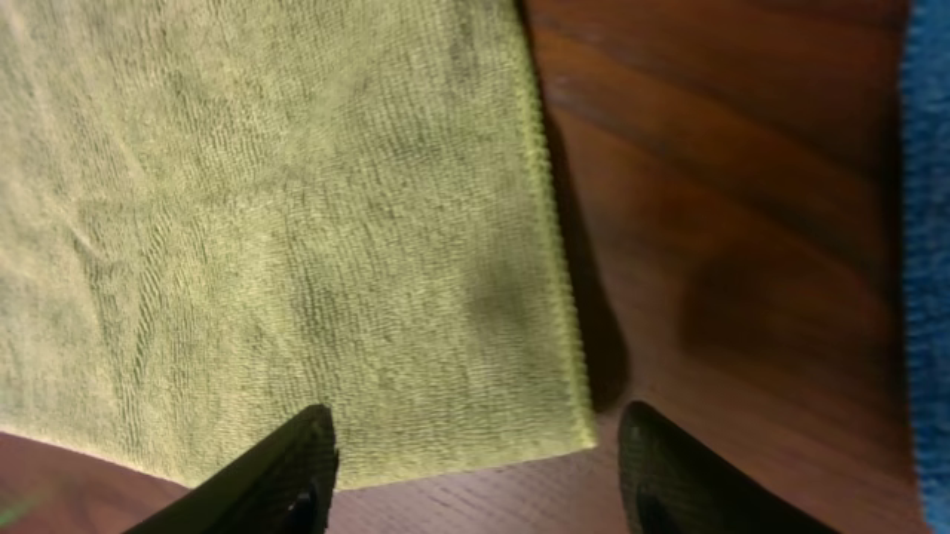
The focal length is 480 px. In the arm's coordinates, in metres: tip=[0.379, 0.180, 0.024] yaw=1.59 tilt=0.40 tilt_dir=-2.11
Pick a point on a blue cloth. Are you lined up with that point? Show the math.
Blue cloth: pixel (925, 76)
Going straight down, the gripper lands at: (513, 374)
Gap right in the image: about 0.072 m
Gap up in the image: about 0.069 m
Image right, in the arm's axes = (cos(yaw), sin(yaw)) = (cos(1.59), sin(1.59)) = (-0.019, 1.000)
Image up, in the arm's axes = (-sin(yaw), cos(yaw)) = (-1.000, -0.019)
Move = gap right * image right + gap up * image up = 0.072 * (-0.019, 1.000) + 0.069 * (-1.000, -0.019) = (-0.070, 0.071) m
Target = tip + move = (0.379, 0.180) + (-0.070, 0.071) = (0.309, 0.251) m
Length of the move = sqrt((-0.070)^2 + 0.071^2) = 0.100 m
Lined up (within 0.02 m)? 0.100 >= 0.02, so no
